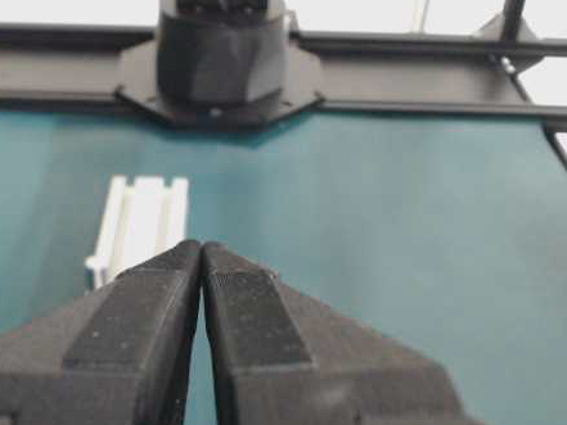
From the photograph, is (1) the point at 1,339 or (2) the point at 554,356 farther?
(2) the point at 554,356

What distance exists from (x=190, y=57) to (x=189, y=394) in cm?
38.0

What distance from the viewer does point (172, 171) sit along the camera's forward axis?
2.321 ft

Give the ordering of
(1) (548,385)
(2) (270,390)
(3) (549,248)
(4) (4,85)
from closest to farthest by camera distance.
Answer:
1. (2) (270,390)
2. (1) (548,385)
3. (3) (549,248)
4. (4) (4,85)

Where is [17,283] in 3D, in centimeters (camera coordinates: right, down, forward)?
(-18.4, 4.9, 55.3)

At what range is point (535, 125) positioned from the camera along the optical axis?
823mm

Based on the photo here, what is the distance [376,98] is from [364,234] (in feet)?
0.861

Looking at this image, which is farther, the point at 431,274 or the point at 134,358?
the point at 431,274

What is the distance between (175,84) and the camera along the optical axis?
2.553 ft

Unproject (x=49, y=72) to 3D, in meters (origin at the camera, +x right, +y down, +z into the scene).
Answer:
(-0.248, -0.149, 0.858)

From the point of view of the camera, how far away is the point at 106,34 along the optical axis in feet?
3.051

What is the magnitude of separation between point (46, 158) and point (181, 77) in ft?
0.488

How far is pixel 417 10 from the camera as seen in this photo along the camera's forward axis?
143.9 cm

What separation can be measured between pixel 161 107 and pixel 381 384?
704mm

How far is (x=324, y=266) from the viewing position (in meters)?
0.591

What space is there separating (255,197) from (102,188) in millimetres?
128

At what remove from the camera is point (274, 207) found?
662 mm

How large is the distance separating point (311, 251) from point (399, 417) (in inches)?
20.56

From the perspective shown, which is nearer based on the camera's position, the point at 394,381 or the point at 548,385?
the point at 394,381

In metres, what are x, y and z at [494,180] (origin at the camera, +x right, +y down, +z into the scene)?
(0.181, -0.028, 0.719)

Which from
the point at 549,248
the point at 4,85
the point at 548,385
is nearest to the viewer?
the point at 548,385

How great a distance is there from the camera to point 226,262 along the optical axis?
0.145 m

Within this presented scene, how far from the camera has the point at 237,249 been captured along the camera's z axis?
1.987ft
